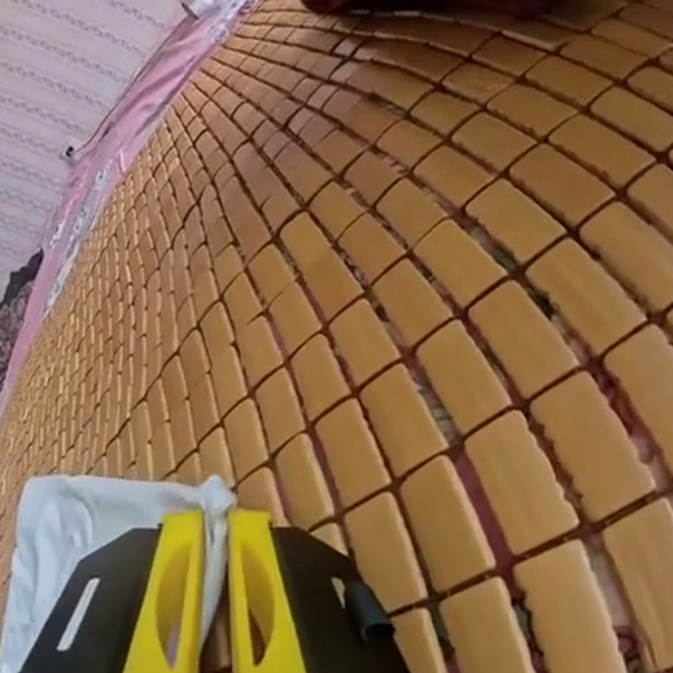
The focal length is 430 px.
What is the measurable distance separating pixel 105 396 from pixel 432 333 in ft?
1.028

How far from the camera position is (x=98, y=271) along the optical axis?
532 millimetres

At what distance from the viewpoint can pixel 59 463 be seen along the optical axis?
1.249ft

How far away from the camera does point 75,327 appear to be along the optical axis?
534mm

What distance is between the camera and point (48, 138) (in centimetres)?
144.7

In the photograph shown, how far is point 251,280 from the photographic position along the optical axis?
9.50 inches

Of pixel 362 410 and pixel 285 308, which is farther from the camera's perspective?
pixel 285 308

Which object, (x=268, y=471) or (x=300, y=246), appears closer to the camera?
(x=268, y=471)

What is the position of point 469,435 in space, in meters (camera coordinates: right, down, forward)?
(0.040, 0.026, 0.127)

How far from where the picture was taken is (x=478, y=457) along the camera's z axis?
0.122 metres

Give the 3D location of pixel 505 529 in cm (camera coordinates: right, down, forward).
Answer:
(4.7, 4.7, 10.7)

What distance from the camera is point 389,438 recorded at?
14.3 centimetres

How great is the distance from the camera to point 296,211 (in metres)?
0.240

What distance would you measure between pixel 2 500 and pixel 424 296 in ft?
2.445

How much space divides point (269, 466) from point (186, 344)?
0.404ft

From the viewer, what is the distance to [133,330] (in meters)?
0.363

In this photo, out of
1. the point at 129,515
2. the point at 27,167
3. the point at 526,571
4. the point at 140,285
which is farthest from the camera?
the point at 27,167

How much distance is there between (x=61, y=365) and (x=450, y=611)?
0.578m

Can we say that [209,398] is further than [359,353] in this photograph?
Yes

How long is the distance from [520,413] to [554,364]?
17 mm

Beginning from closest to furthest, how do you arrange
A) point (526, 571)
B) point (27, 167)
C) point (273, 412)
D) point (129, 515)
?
point (526, 571)
point (129, 515)
point (273, 412)
point (27, 167)

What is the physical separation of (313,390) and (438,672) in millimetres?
112

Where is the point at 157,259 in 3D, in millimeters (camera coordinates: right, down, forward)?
(-158, -79, 390)
